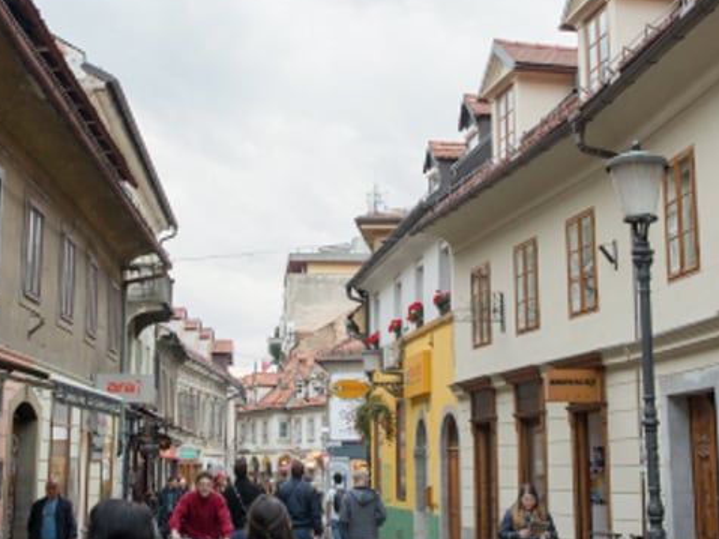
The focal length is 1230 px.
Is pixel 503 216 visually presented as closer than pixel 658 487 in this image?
No

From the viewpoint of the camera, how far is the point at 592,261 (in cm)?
1767

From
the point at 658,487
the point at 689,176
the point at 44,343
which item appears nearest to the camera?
the point at 658,487

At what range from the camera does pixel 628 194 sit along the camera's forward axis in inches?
411

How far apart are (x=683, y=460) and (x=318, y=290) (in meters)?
58.9

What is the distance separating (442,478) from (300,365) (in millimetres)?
49758

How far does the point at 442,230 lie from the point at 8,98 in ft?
35.5

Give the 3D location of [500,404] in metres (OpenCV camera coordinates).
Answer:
(2.48, 2.34, 21.81)

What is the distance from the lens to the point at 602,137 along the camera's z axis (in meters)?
16.4

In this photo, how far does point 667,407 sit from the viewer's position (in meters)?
15.2

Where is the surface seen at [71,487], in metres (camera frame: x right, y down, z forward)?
(-4.88, 3.66, 21.29)

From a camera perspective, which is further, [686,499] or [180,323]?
[180,323]

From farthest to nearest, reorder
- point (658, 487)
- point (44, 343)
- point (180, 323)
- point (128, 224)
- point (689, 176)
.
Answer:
point (180, 323), point (128, 224), point (44, 343), point (689, 176), point (658, 487)

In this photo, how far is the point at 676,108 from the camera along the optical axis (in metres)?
14.8

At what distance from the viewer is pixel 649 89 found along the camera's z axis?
1450 centimetres

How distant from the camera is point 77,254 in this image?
22.3 metres

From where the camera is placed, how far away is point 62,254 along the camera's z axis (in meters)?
20.9

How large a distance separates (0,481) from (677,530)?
880cm

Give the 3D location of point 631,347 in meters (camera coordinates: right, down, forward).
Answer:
(3.51, 0.99, 15.99)

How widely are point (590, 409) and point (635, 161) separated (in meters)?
8.00

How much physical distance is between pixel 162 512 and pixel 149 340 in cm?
739

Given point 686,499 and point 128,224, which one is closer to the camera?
point 686,499

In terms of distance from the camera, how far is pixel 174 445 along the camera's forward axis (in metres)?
51.1
